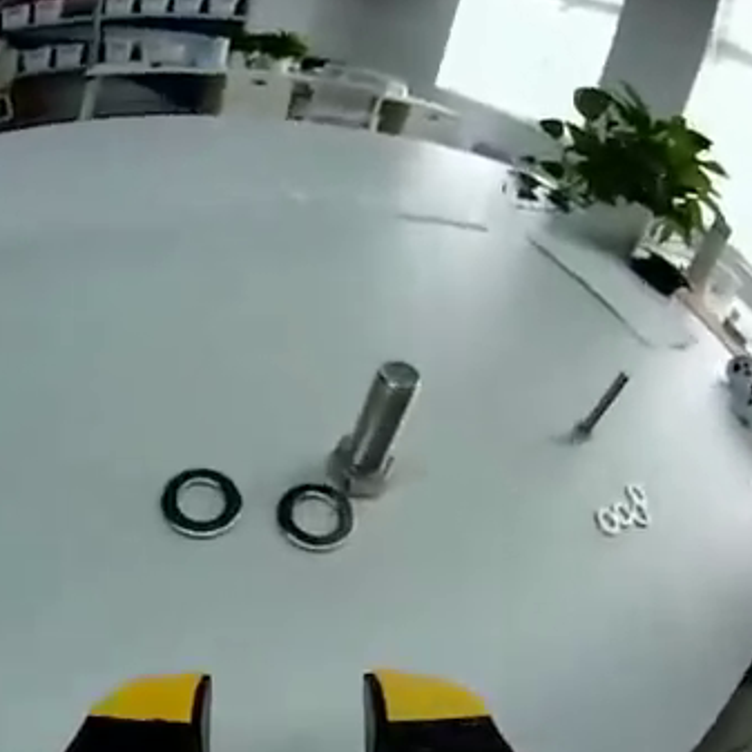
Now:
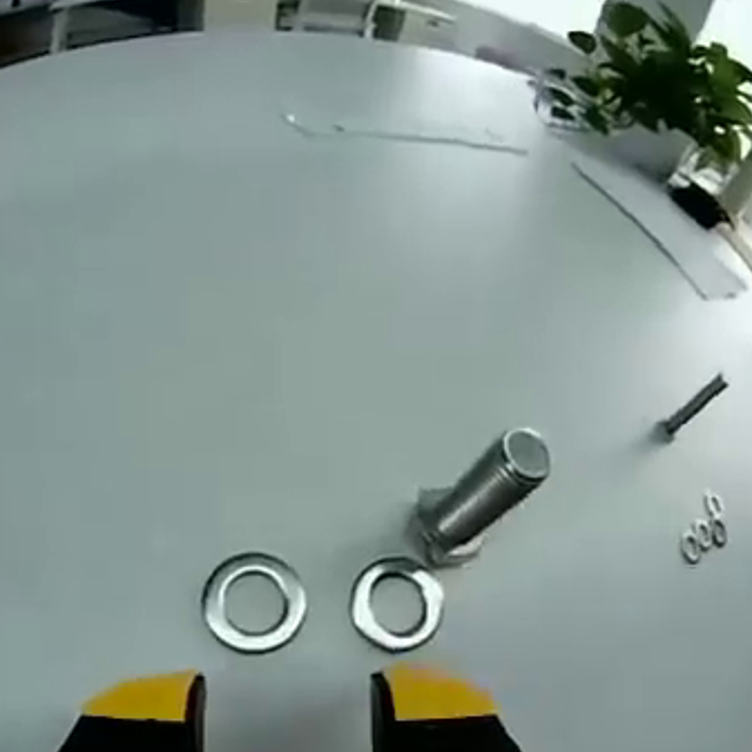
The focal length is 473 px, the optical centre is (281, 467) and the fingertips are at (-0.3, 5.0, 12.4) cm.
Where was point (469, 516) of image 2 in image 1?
[372, 442]
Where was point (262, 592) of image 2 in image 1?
[208, 496]
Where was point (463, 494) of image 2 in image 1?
[365, 425]
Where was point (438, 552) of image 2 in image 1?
[354, 483]
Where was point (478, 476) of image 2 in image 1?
[372, 404]
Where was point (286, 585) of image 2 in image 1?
[228, 494]
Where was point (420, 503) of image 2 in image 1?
[340, 447]
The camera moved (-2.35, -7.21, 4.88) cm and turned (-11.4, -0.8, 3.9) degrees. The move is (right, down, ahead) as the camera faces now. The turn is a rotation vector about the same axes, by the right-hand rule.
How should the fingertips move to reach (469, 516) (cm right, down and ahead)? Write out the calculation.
Same point in image 1: (372, 442)
Lens distortion: small
Corrected for the turn = (372, 442) rotated by (11.4, 0.8, -3.9) degrees = (377, 338)
Shift in y = 338 - 516 = -178 px
Pixels from centre = 338 - 467 = -129 px
Depth = (focal length * move down - pixels from centre * move ahead) / shift = (473 * (-7.21) - (-129) * 4.88) / (-178) = (-3410.33 - (-629.52)) / (-178) = -2780.81 / (-178) = 15.6 cm
Right of the camera ~ 6.6 cm
Down from the camera ~ 1.7 cm
Offset = (right, down, depth) - fingertips = (6.6, 1.7, 15.6) - (-0.3, 5.0, 12.4) = (6.9, -3.3, 3.2) cm
Between the fingers? no
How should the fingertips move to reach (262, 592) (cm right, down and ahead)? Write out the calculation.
Same point in image 1: (208, 496)
Lens distortion: small
Corrected for the turn = (208, 496) rotated by (11.4, 0.8, -3.9) degrees = (213, 406)
Shift in y = 406 - 592 = -186 px
Pixels from centre = 406 - 467 = -61 px
Depth = (focal length * move down - pixels from centre * move ahead) / shift = (473 * (-7.21) - (-61) * 4.88) / (-186) = (-3410.33 - (-297.68)) / (-186) = -3112.65 / (-186) = 16.7 cm
Right of the camera = (x - centre x) * depth / focal length = (262 - 281) * 16.7 / 473 = -0.7 cm
Down from the camera = (y - centre y) * depth / focal length = (592 - 467) * 16.7 / 473 = 4.4 cm
Offset = (right, down, depth) - fingertips = (-0.7, 4.4, 16.7) - (-0.3, 5.0, 12.4) = (-0.4, -0.6, 4.3) cm
Between the fingers? no
